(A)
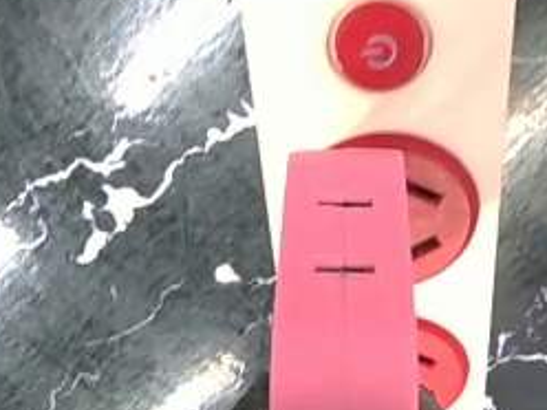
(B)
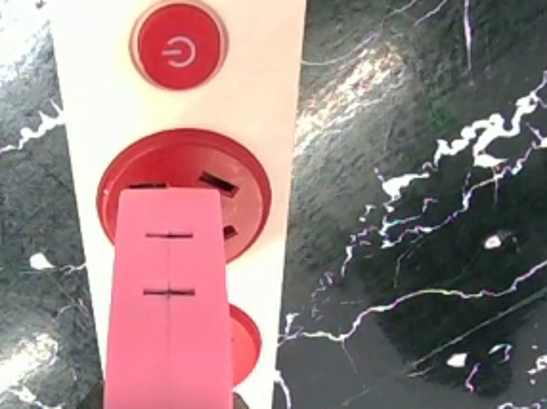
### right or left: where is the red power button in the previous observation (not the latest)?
right

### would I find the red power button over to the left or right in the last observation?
left

